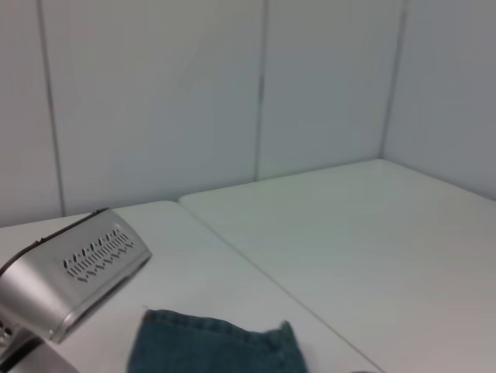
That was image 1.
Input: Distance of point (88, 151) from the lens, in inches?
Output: 31.0 in
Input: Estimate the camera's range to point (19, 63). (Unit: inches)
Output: 27.0 in
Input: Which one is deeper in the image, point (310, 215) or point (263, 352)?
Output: point (310, 215)
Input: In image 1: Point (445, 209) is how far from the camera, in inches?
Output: 36.1 in
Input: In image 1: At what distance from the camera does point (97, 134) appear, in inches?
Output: 30.9 in
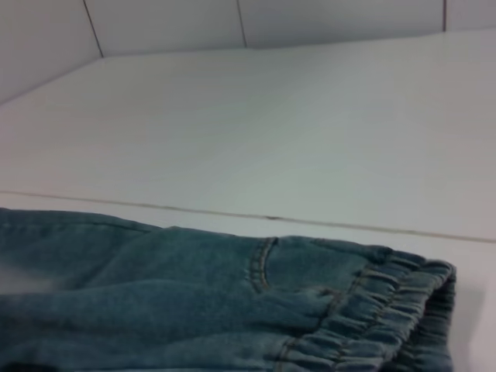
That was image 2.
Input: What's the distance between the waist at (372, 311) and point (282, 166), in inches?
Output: 10.3 in
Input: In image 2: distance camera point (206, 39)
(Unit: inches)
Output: 39.2 in
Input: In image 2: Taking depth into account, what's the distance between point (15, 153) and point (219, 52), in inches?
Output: 19.0 in
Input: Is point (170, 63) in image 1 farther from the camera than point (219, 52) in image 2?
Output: no
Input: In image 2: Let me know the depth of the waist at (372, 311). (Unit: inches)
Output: 9.9 in
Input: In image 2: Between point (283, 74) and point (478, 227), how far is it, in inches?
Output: 19.7 in
